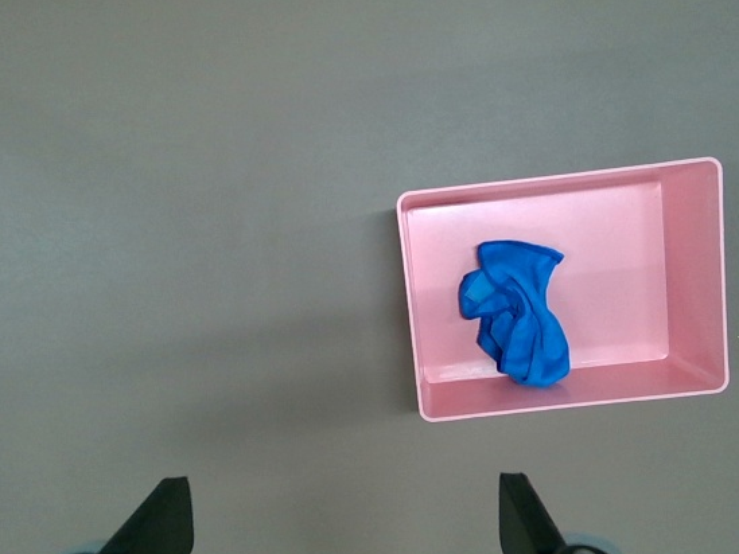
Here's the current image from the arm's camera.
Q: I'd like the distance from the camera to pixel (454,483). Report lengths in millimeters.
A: 649 mm
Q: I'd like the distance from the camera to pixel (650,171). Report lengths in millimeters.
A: 556 mm
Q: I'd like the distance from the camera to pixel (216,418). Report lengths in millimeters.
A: 659 mm
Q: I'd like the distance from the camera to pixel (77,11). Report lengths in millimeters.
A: 622 mm
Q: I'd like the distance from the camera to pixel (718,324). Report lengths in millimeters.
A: 532 mm
